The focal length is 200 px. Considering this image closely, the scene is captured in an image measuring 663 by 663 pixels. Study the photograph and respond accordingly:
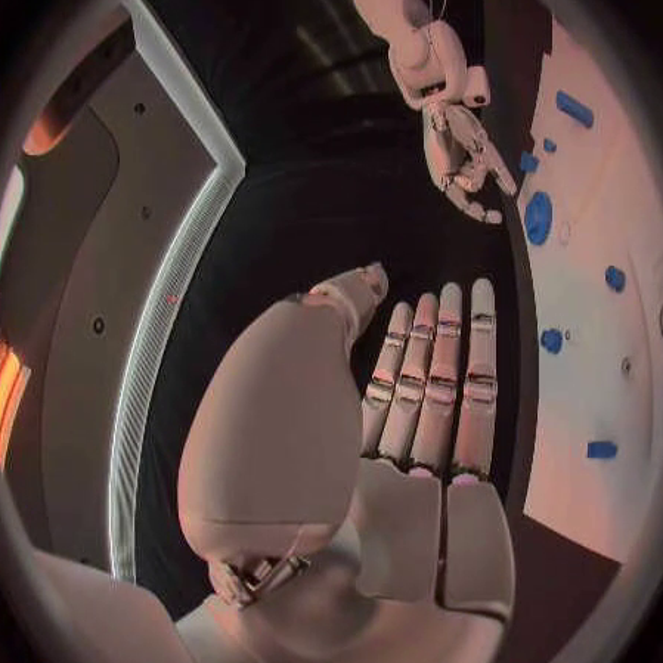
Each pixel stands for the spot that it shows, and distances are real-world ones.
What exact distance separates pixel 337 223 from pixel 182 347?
94.5 centimetres

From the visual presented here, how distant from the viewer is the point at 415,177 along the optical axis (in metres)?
0.751

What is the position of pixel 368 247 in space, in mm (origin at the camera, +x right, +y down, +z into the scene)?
(136, -252, 715)

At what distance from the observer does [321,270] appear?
751mm

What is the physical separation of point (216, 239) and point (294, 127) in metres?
0.830

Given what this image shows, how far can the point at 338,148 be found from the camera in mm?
1019

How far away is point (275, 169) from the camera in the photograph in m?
1.187

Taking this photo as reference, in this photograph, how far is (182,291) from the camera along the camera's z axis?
1.066 metres

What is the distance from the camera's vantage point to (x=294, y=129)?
3.717 feet

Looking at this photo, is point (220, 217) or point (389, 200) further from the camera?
point (220, 217)

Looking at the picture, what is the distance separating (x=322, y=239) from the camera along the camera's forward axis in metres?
0.802

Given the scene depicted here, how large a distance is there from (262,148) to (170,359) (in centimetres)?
138.5

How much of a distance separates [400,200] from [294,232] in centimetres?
48.2

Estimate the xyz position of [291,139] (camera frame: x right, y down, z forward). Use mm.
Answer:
(-295, -1124, 1196)

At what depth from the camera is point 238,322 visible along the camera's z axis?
32.01 inches

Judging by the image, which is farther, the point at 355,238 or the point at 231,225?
the point at 231,225

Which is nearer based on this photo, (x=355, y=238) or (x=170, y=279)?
(x=355, y=238)

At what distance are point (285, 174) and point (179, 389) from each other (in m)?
1.161

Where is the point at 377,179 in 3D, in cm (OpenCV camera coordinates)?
(21.0, -57.1, 82.2)

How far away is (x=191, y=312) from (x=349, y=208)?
949 millimetres

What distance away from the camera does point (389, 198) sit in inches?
29.93
